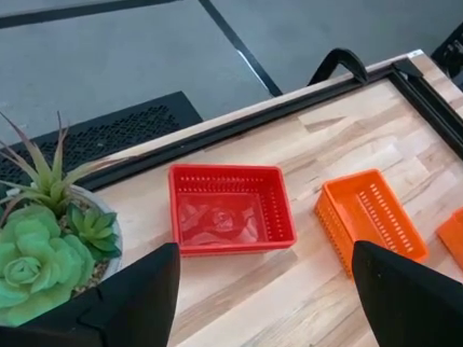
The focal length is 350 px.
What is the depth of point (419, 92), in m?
0.801
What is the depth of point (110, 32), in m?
1.756
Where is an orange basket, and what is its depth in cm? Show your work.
Location: (358, 209)
Edge pixels: (331, 243), (401, 207)
Size in pixels = sqrt((401 - 331)^2 + (243 - 207)^2) = 79 px
Actual size ≈ 12.4 cm
Depth = focal length * actual size / size in pixels = 350 * 12.4 / 79 = 54.9 cm
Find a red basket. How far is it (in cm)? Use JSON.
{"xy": [229, 199], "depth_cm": 51.2}
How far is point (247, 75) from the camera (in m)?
1.909
